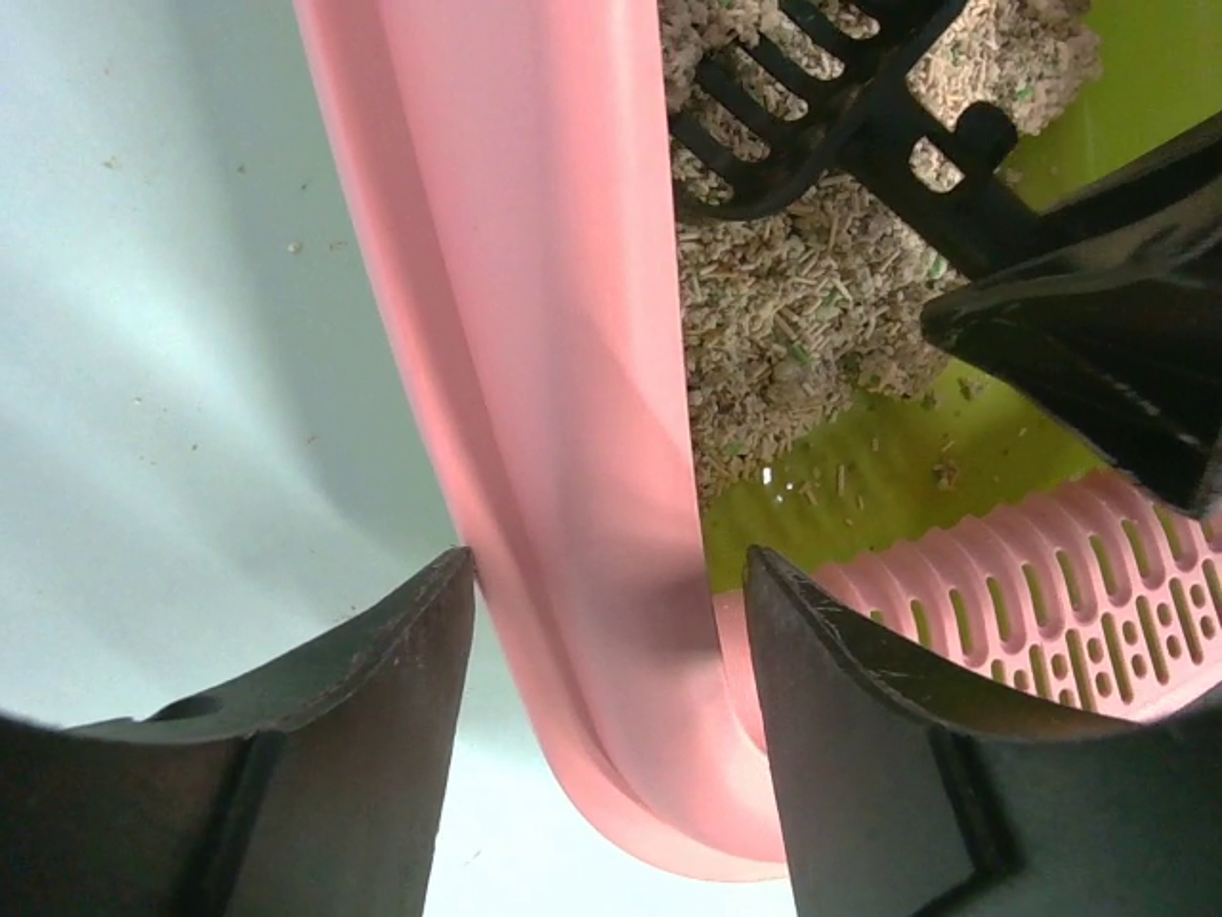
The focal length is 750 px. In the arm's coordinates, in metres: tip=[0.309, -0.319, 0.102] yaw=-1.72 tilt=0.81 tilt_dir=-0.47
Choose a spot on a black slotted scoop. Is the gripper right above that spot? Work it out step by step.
Black slotted scoop: at (1089, 306)
Where the gripper would land: (608, 552)
Offset right in the picture ≈ 0.099 m
Offset up in the picture ≈ 0.048 m
Picture right, in the arm's axes = (cos(yaw), sin(yaw)) = (cos(-1.72), sin(-1.72)) = (-0.149, -0.989)
Picture up, in the arm's axes = (-sin(yaw), cos(yaw)) = (0.989, -0.149)
Move = offset right × picture right + offset up × picture up = 0.099 × (-0.149, -0.989) + 0.048 × (0.989, -0.149) = (0.033, -0.105) m
Goal = tip + move = (0.309, -0.319) + (0.033, -0.105) = (0.342, -0.424) m
Distance to move = √(0.033² + (-0.105)²) = 0.110 m
Lined up (within 0.02 m)? 0.110 ≥ 0.02, so no
